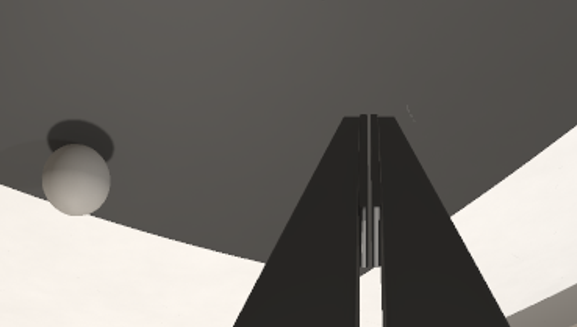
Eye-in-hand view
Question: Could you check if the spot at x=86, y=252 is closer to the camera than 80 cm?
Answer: yes

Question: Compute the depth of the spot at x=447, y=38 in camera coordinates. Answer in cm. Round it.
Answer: 25 cm

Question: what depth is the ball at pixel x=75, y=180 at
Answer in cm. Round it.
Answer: 26 cm

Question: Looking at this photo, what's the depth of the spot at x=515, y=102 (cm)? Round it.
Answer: 30 cm

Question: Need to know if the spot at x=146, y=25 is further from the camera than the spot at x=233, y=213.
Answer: no

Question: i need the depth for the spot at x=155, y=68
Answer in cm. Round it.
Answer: 25 cm

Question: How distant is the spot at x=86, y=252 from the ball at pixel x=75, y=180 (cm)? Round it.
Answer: 14 cm

